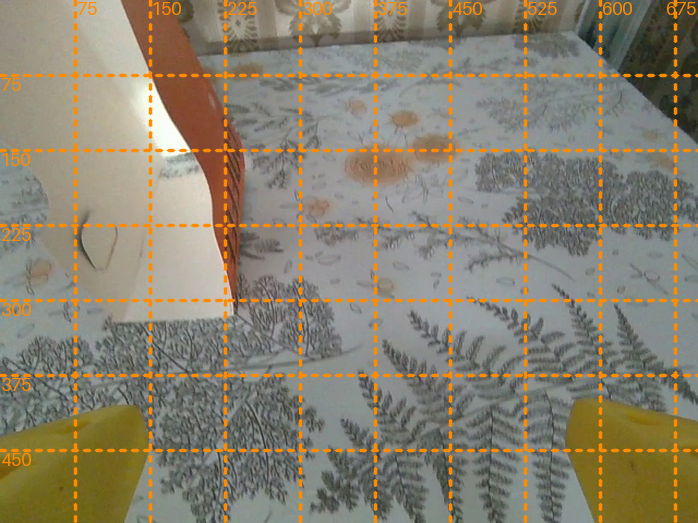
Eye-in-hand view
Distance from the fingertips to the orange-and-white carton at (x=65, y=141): 0.177 m.
